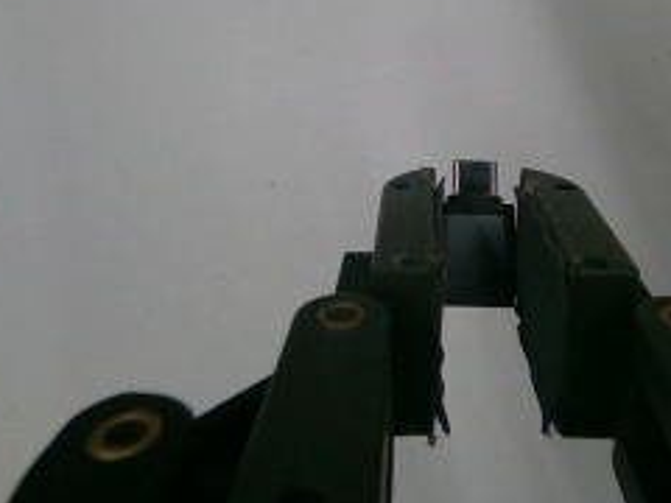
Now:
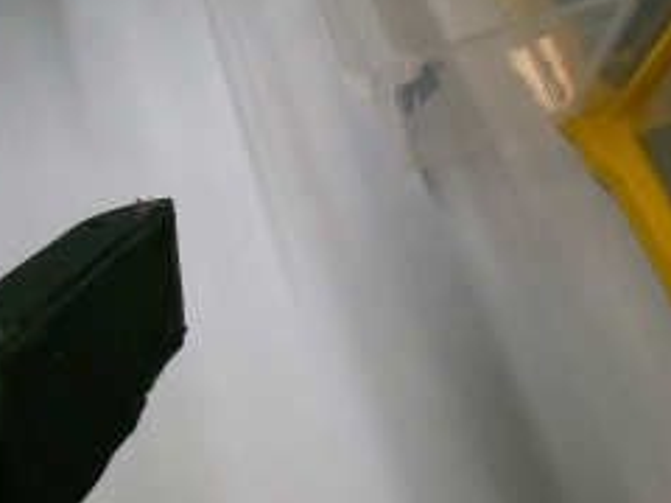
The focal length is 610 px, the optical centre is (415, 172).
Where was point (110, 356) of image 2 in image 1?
on the gripper
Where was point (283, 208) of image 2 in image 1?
out of view
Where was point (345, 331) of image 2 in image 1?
out of view
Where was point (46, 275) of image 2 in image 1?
on the gripper
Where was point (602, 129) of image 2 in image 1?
out of view
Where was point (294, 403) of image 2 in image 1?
out of view
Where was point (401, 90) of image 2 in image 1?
out of view
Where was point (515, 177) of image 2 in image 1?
out of view
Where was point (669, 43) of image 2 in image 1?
out of view
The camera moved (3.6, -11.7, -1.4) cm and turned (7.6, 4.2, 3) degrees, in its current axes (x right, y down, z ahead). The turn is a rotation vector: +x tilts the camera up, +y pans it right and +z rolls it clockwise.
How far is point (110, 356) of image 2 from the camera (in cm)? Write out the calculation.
Match in image 1: it moves with the camera, so can't triangulate
Estimated depth ≈ 7.1 cm
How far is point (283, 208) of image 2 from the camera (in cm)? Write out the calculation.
Match in image 1: out of view, so can't triangulate
Estimated depth ≈ 24.1 cm
